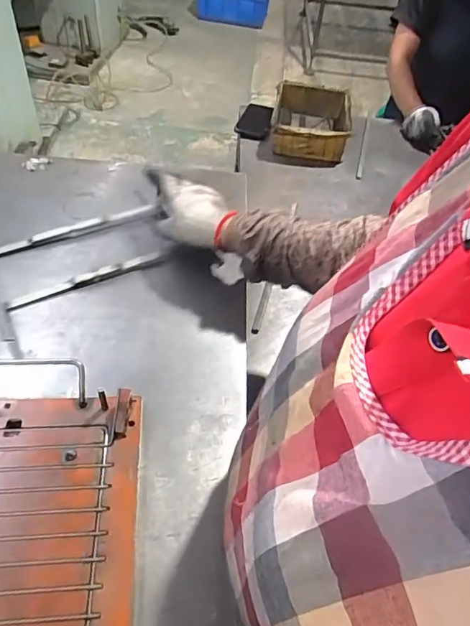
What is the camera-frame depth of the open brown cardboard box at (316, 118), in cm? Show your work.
Opposite edges: (311, 85), (311, 163)
Physical span across the view: about 19.1 cm
Span in the image = 163 - 85 = 78 px
Focal length: about 470 px
Distance from the camera = focal length * physical span / span in the image = 470 * 19.1 / 78 = 115.1 cm
